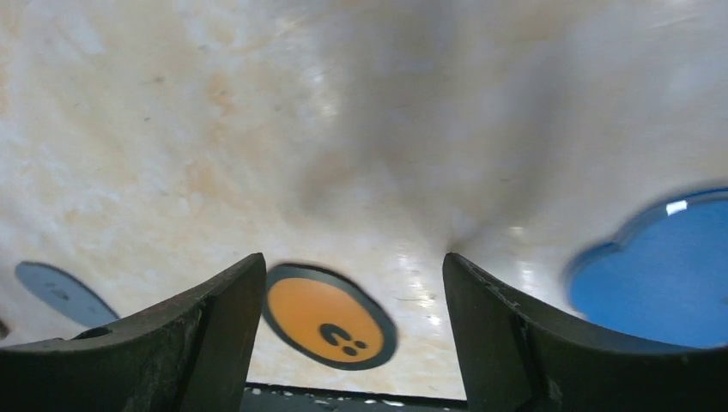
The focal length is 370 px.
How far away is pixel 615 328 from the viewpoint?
0.148 meters

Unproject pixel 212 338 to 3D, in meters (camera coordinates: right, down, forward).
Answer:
(-0.038, 0.033, 0.093)

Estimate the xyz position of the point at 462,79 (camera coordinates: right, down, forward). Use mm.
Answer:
(28, -37, 107)

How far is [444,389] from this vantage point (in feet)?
0.716

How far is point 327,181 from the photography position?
14.6cm

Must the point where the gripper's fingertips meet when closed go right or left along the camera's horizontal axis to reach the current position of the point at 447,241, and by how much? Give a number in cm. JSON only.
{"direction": "right", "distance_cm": 3.7}

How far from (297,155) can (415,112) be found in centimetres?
4.9

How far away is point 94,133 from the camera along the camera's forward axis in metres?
0.168

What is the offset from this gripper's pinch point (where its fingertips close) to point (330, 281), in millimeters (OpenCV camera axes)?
(-12, 15, 34)

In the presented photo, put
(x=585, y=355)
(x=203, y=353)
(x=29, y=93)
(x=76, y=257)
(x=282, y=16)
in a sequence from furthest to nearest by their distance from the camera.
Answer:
(x=76, y=257) → (x=29, y=93) → (x=282, y=16) → (x=203, y=353) → (x=585, y=355)

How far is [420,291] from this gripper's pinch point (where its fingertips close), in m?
0.040

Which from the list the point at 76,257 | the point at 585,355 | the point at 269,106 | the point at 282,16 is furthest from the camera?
the point at 76,257

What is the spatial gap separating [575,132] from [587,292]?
0.069 metres

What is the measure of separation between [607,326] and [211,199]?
0.179 meters

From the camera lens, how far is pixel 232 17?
0.379ft

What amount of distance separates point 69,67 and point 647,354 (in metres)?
0.199

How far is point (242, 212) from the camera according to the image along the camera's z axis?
6.75 inches

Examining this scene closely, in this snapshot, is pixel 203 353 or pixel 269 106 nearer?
pixel 203 353

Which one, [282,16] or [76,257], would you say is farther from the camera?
[76,257]

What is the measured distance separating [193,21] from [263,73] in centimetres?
2.7

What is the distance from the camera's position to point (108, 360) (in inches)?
2.18

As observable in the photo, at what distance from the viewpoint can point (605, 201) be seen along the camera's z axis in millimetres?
118

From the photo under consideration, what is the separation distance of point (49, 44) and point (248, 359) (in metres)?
0.143

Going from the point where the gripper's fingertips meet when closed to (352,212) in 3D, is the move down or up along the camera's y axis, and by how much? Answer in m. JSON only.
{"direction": "up", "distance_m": 0.019}

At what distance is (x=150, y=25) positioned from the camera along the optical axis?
12.6cm

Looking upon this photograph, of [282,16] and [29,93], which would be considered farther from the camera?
[29,93]

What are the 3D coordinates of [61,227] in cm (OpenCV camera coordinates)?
(-19.1, 1.2, 23.1)
